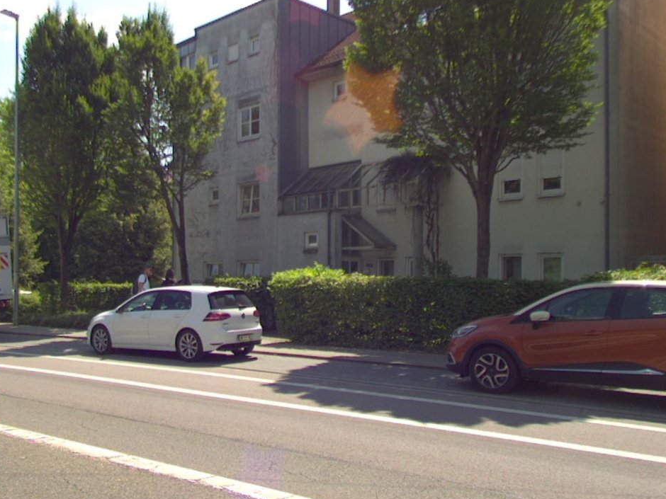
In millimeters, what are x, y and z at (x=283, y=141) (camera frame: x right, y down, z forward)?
(-1774, -3645, 24796)

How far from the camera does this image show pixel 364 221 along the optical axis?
945 inches

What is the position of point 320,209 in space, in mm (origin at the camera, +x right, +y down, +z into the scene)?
(-475, -1275, 23539)

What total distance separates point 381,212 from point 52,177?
1177 centimetres

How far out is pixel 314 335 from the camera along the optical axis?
16.5 metres

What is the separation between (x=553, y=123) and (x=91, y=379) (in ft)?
35.5

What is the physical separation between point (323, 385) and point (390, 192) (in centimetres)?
1314

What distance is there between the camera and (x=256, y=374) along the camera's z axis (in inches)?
476

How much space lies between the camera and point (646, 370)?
9.25 metres

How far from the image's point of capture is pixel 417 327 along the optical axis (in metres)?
15.0

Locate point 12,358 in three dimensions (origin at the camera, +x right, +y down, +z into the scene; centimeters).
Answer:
(-682, 226, 1421)

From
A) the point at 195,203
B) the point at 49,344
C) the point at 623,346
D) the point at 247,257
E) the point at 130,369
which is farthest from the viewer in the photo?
the point at 195,203

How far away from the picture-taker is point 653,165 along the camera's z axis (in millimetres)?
21006

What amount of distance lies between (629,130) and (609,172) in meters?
1.39

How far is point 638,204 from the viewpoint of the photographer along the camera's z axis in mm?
20005

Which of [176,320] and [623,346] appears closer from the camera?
[623,346]

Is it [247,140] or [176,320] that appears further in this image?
[247,140]

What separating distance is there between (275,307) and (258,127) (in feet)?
24.5

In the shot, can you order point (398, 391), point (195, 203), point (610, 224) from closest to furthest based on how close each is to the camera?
point (398, 391)
point (610, 224)
point (195, 203)

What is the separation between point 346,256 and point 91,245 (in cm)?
2160

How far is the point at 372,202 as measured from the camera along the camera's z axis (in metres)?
23.8

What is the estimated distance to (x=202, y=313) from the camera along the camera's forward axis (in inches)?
521

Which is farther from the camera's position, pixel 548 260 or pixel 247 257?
pixel 247 257
